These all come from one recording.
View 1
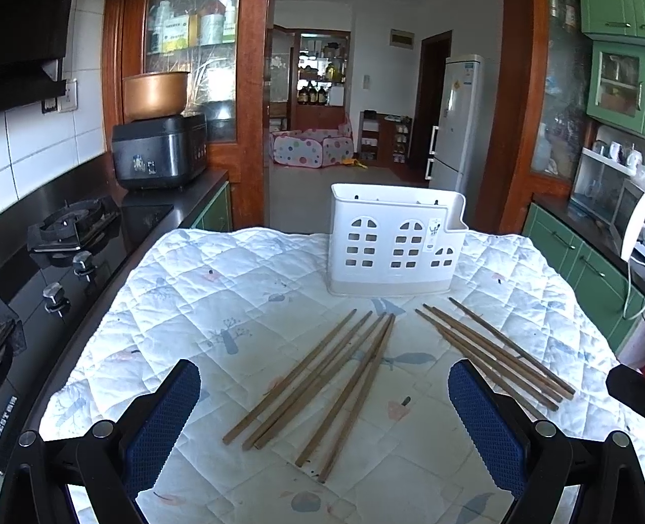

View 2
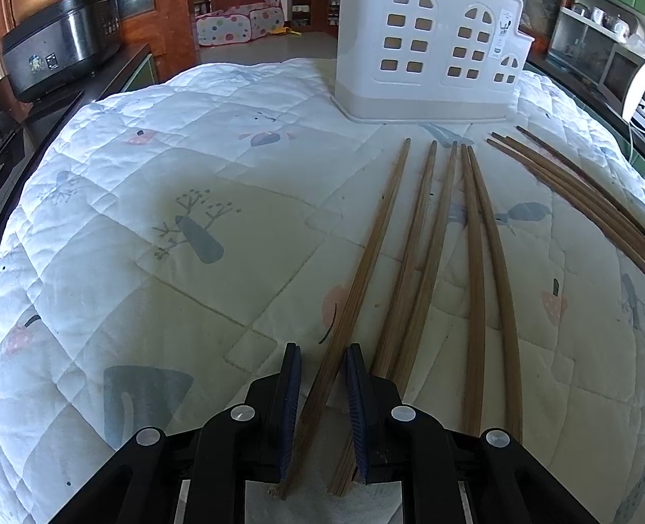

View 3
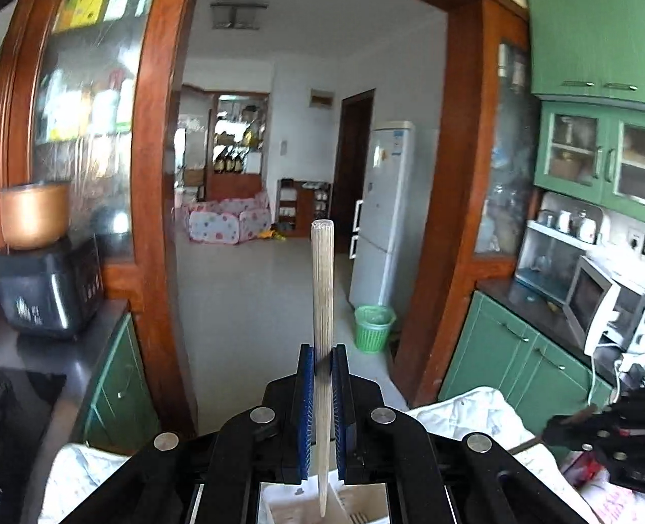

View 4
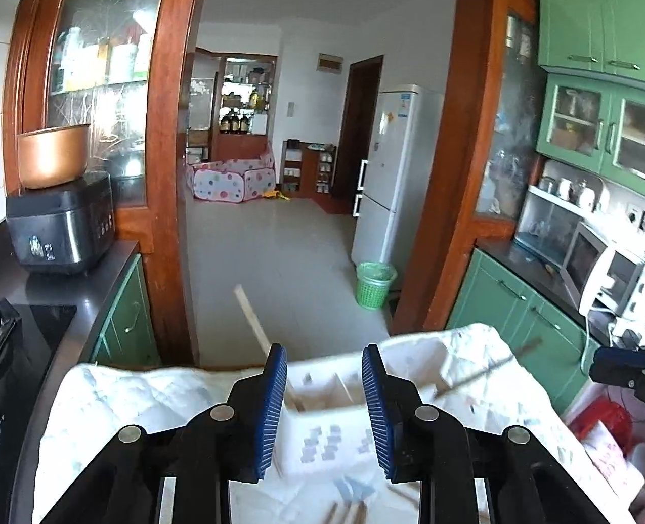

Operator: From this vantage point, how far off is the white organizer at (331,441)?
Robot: ~10.3 in
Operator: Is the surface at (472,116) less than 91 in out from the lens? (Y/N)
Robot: Y
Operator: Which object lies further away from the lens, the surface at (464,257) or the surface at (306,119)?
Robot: the surface at (306,119)
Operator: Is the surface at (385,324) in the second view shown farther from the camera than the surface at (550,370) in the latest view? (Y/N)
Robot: N
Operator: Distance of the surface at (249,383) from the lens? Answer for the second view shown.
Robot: ~4.6 in
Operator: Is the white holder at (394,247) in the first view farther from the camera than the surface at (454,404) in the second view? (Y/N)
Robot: Y
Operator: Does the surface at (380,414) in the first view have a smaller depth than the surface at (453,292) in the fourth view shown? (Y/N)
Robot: Y
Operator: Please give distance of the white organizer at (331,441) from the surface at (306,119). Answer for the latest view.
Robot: ~173.5 in
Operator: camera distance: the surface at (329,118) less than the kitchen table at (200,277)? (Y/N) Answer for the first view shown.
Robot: N
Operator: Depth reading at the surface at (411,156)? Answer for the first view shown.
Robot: ~169.3 in
